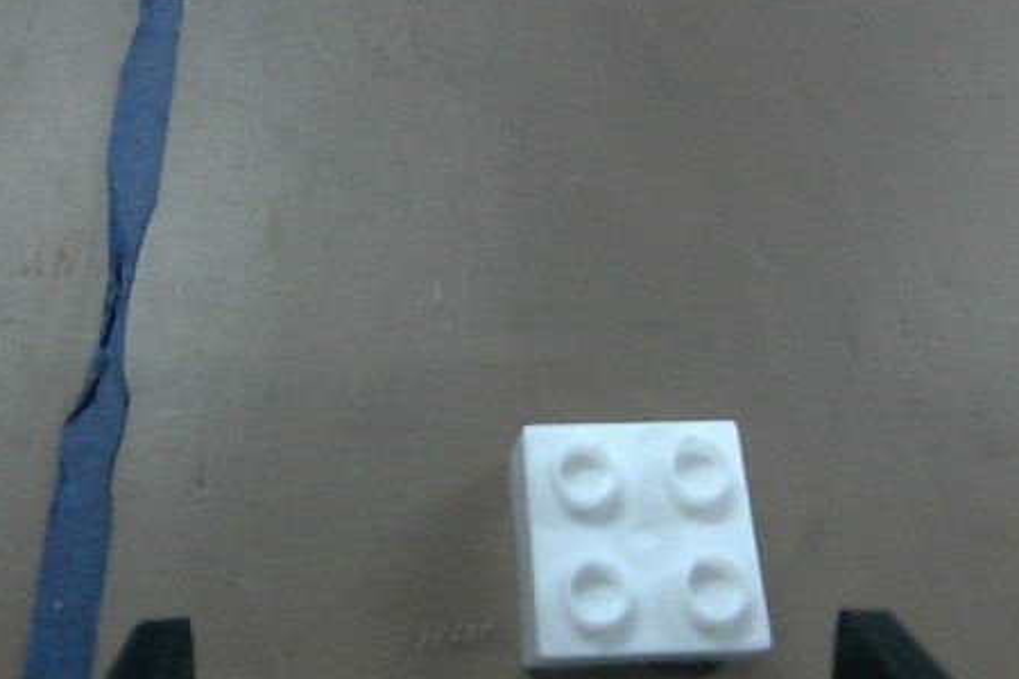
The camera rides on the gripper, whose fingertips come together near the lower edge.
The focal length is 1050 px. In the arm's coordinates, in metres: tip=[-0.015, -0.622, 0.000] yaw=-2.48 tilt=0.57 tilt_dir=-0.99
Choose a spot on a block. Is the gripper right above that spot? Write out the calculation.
Block: at (637, 542)
Going straight down, the gripper lands at: (510, 648)
Gap right in the picture ~ 0.016 m
Gap up in the picture ~ 0.011 m
Picture right, in the arm's axes = (cos(yaw), sin(yaw)) = (cos(-2.48), sin(-2.48)) = (-0.789, -0.614)
Picture up, in the arm's axes = (-sin(yaw), cos(yaw)) = (0.614, -0.789)
Move = gap right * picture right + gap up * picture up = 0.016 * (-0.789, -0.614) + 0.011 * (0.614, -0.789) = (-0.006, -0.019) m
Target = tip + move = (-0.015, -0.622) + (-0.006, -0.019) = (-0.021, -0.641) m
Length of the move = sqrt((-0.006)**2 + (-0.019)**2) = 0.01992 m
Lined up (within 0.02 m)? 0.01992 < 0.02, so yes
